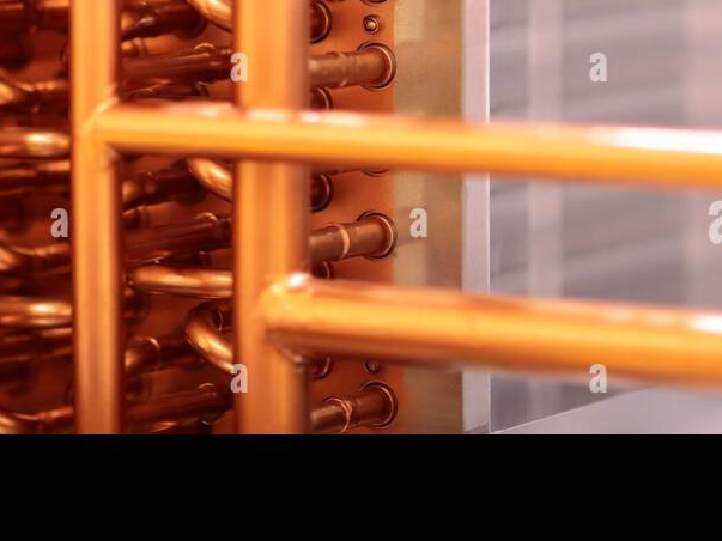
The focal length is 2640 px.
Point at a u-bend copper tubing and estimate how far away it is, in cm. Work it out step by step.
Position in the image: (317, 251)
Edge pixels: (134, 286), (393, 230)
Apparent span = √((393 - 134)² + (286 - 230)²) = 265 px
Physical span ≈ 8.0 cm
Depth = focal length · physical span / apparent span = 2640 · 8.0 / 265 = 79.7 cm
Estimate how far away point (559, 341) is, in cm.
60.5
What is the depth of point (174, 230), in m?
0.83
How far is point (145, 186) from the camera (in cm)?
83.1
